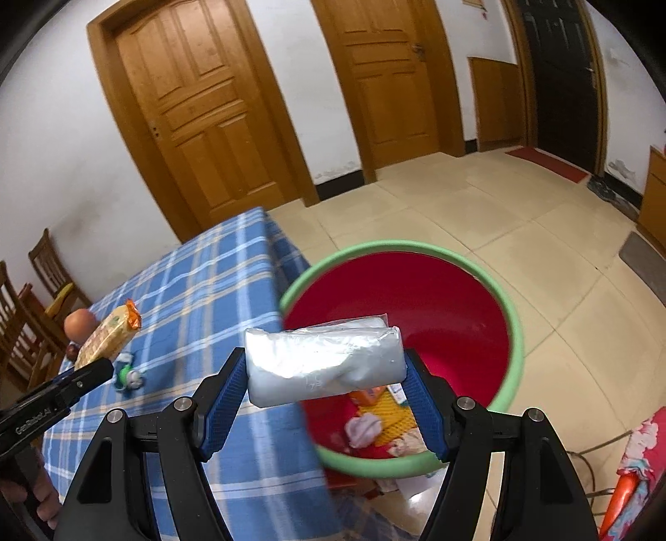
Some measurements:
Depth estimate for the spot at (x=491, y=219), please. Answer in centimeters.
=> 109.8 cm.
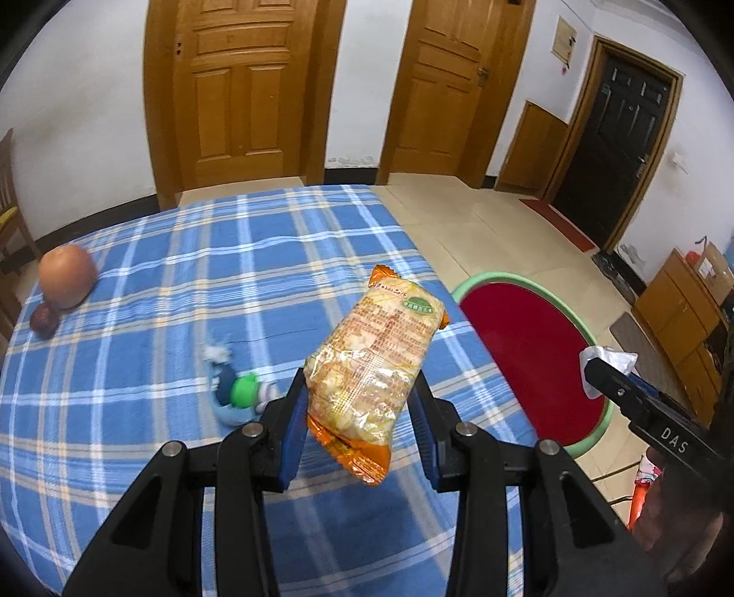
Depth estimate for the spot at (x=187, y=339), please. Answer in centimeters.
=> 19.3 cm.
